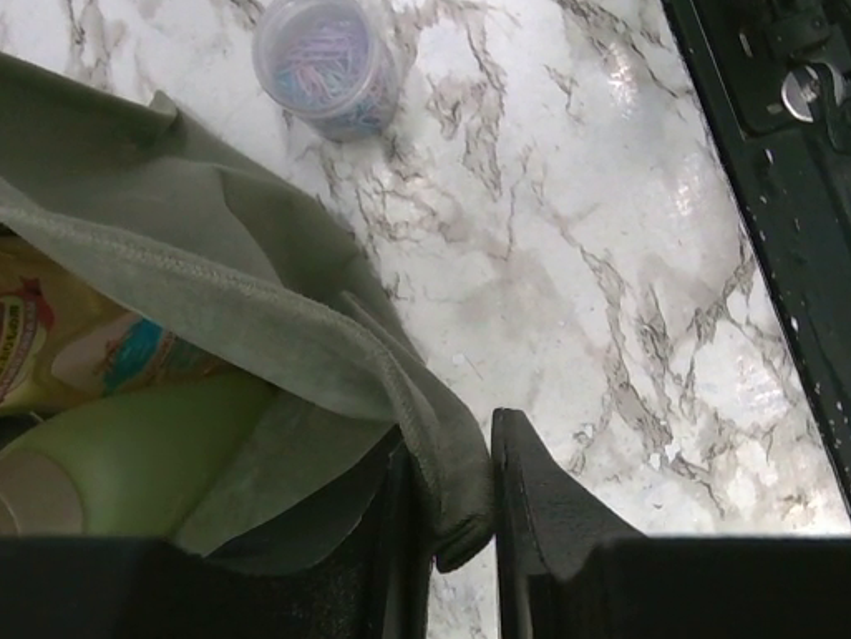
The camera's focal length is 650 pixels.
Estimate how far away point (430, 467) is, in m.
0.117
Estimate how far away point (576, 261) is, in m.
0.344
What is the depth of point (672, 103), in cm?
33.5
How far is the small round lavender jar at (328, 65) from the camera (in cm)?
30.4
